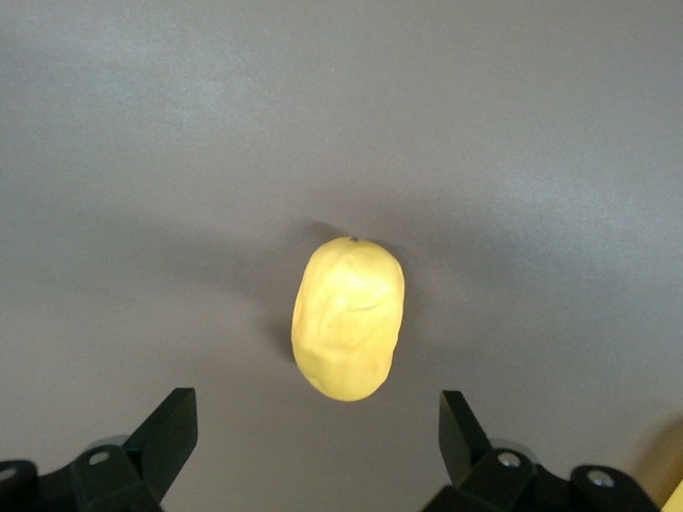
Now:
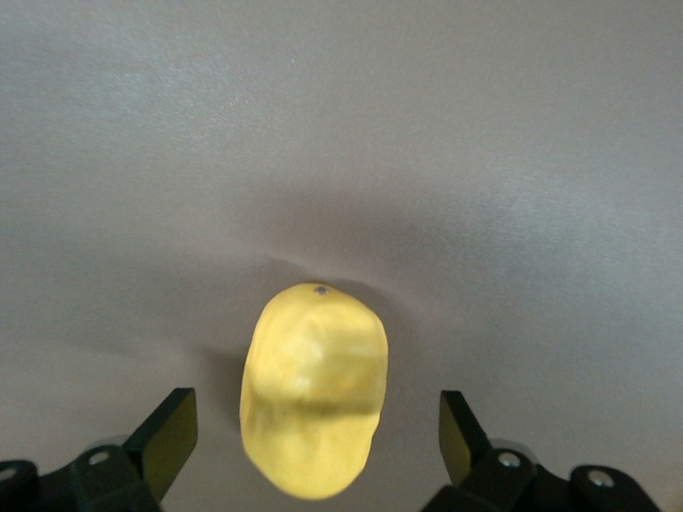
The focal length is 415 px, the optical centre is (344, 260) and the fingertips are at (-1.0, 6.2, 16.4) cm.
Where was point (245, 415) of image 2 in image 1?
[298, 329]
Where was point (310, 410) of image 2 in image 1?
[345, 326]
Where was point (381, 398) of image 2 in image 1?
[399, 319]
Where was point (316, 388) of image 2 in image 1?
[351, 308]
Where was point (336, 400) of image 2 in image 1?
[365, 319]
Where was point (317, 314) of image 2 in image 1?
[352, 254]
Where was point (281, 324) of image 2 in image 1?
[325, 262]
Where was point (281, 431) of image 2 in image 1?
[323, 341]
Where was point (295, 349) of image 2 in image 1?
[335, 279]
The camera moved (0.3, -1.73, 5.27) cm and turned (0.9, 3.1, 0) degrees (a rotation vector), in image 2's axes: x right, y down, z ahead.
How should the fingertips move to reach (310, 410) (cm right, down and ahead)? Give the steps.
Match in image 1: (345, 326)
Lens distortion: small
With the camera's turn undone = (345, 326) rotated by (-0.9, -3.1, 0) degrees = (322, 333)
Parallax in y = 333 - 410 = -77 px
Pixels from centre = 333 - 260 = 73 px
Depth = (focal length * move down - pixels from centre * move ahead) / parallax = (415 * (-1.73) - 73 * 5.27) / (-77) = (-717.95 - 384.71) / (-77) = -1102.66 / (-77) = 14.3 cm
Right of the camera = (x - centre x) * depth / focal length = (310 - 344) * 14.3 / 415 = -1.2 cm
Down from the camera = (y - centre y) * depth / focal length = (410 - 260) * 14.3 / 415 = 5.2 cm
Offset = (right, down, depth) - fingertips = (-1.2, 5.2, 14.3) - (-1.0, 6.2, 16.4) = (-0.2, -1.0, -2.1) cm
Between the fingers? maybe
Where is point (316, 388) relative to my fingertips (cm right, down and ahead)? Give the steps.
Match in image 1: (351, 308)
Lens distortion: small
With the camera's turn undone = (351, 308) rotated by (-0.9, -3.1, 0) degrees = (329, 315)
Parallax in y = 315 - 388 = -73 px
Pixels from centre = 315 - 260 = 55 px
Depth = (focal length * move down - pixels from centre * move ahead) / parallax = (415 * (-1.73) - 55 * 5.27) / (-73) = (-717.95 - 289.85) / (-73) = -1007.8 / (-73) = 13.8 cm
Right of the camera = (x - centre x) * depth / focal length = (316 - 344) * 13.8 / 415 = -0.9 cm
Down from the camera = (y - centre y) * depth / focal length = (388 - 260) * 13.8 / 415 = 4.3 cm
Offset = (right, down, depth) - fingertips = (-0.9, 4.3, 13.8) - (-1.0, 6.2, 16.4) = (0.1, -1.9, -2.6) cm
Between the fingers? no
